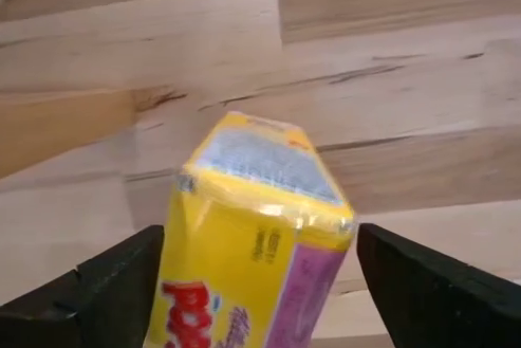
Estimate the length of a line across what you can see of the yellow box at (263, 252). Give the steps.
Real size ≈ 4.0 cm
Opposite edges: (165, 236), (339, 265)
Size in pixels = √((339 - 165)² + (265 - 236)²) = 176 px
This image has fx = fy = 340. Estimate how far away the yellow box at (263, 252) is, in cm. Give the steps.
Depth = focal length × real size / size in pixels = 340 × 4.0 / 176 = 7.7 cm
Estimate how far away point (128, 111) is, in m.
0.19
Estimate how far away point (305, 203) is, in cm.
7.5
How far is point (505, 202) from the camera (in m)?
0.19
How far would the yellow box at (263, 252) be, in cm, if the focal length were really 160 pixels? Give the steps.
Depth = focal length × real size / size in pixels = 160 × 4.0 / 176 = 3.6 cm
